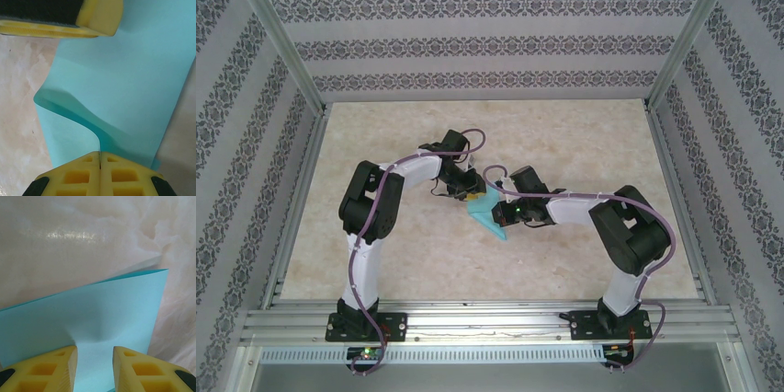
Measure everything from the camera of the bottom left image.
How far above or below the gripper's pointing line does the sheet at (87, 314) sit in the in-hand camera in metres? up 0.025 meters
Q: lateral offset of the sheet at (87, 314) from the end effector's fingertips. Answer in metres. left 0.004 meters
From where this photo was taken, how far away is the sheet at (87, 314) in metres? 0.085 meters
